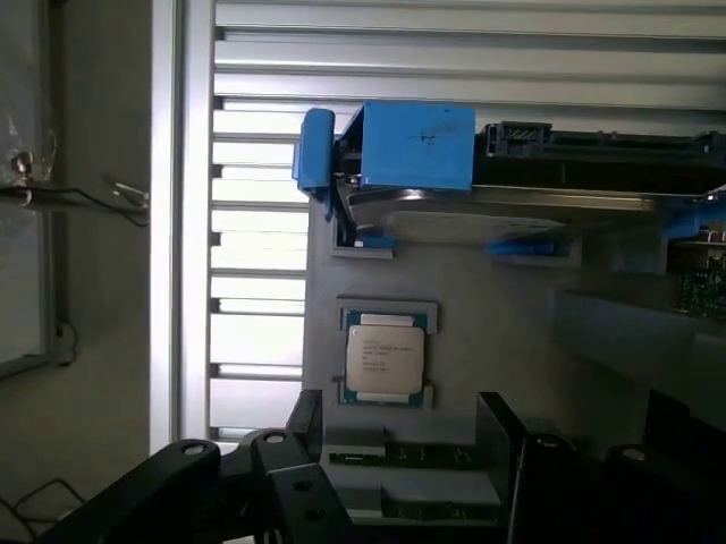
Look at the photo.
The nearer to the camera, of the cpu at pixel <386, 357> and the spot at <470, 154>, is the spot at <470, 154>.
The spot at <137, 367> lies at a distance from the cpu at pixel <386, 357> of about 105.3 centimeters.
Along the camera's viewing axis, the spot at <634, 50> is 25.6 centimeters out.
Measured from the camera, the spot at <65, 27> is 105.4 centimeters away.
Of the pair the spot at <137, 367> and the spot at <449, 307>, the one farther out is the spot at <137, 367>.
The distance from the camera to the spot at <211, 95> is 26.2 centimeters.
